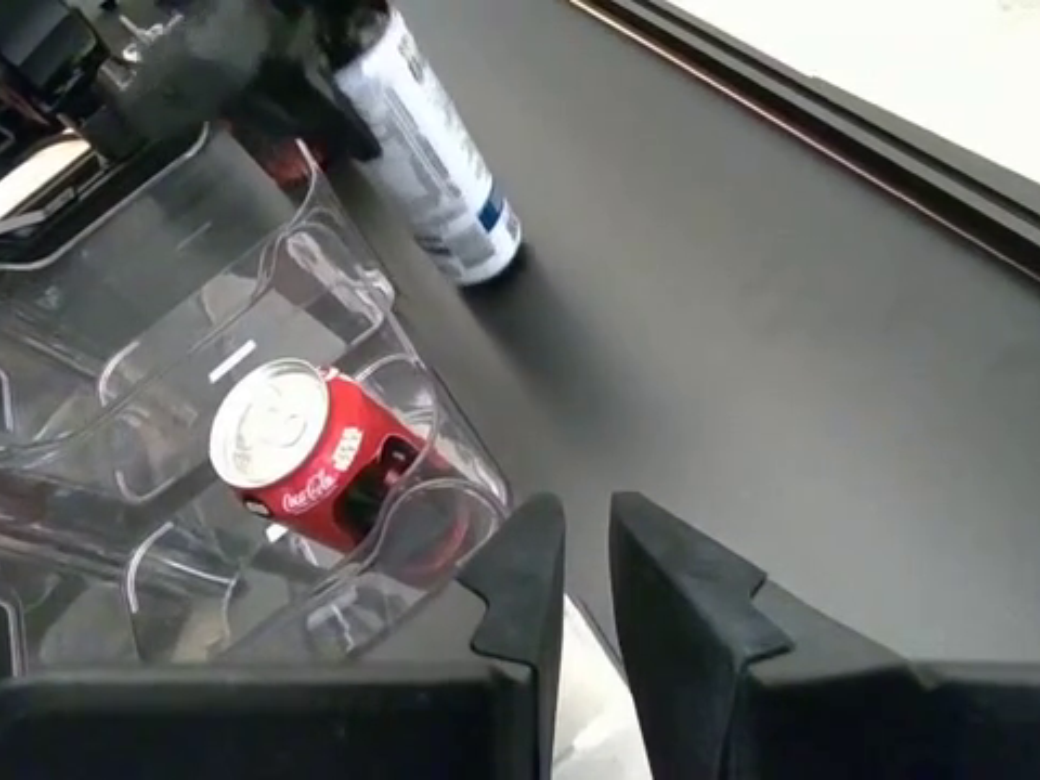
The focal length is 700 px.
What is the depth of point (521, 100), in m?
0.50
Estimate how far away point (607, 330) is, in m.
0.39
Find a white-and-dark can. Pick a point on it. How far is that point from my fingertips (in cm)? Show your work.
Where the fingertips would meet: at (587, 511), depth ≈ 10.9 cm
White-and-dark can: at (427, 172), depth ≈ 34.7 cm
Ahead = object depth − fingertip depth = 34.7 − 10.9 = 23.8 cm
Right of the fingertips ≈ -5.6 cm
Down from the fingertips ≈ -12.7 cm
Straight-line distance = √(ahead² + right² + down²) = √(23.8² + (-5.6)² + (-12.7)²) = 27.6 cm
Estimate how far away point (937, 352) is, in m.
0.32
